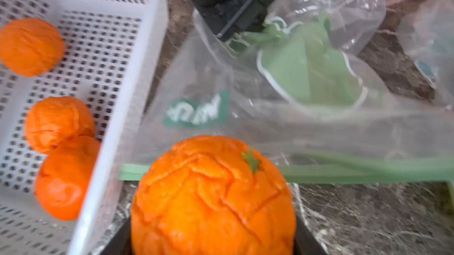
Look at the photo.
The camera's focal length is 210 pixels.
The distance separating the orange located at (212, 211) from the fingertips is 1.4 inches.
